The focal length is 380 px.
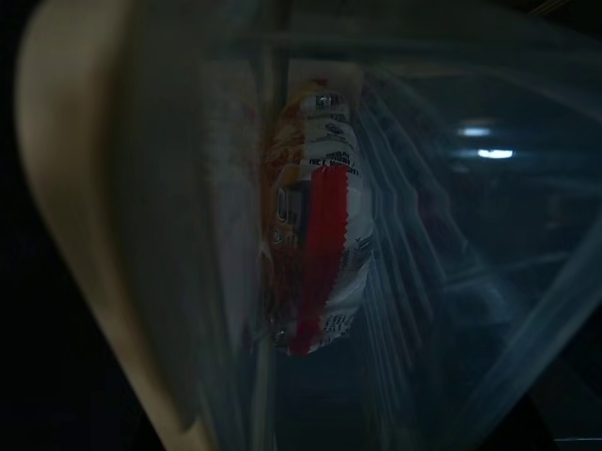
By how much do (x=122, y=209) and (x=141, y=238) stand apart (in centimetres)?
1.1

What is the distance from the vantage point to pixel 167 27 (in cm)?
13.1

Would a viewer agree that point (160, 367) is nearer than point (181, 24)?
Yes

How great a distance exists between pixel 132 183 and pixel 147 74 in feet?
0.12

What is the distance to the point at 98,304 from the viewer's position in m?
0.11

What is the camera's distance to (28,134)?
115mm

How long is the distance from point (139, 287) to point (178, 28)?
91 mm

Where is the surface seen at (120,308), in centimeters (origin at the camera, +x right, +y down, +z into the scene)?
(-5.3, 2.5, 11.0)

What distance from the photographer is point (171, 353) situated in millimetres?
102

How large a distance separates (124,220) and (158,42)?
6.2cm

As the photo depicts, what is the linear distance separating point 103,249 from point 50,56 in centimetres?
6.0

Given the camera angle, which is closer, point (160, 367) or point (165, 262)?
point (160, 367)

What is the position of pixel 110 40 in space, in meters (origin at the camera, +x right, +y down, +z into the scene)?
(-0.061, -0.058, 0.118)

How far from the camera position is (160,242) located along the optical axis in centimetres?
12.7

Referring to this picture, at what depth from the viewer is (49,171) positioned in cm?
11.5

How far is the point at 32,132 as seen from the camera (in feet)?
0.38

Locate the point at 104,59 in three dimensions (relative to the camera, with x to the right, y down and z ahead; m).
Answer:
(-0.062, -0.051, 0.117)

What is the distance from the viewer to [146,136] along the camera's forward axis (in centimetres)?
13.0

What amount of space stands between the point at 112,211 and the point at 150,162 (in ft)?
0.08

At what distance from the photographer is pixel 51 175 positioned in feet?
0.38
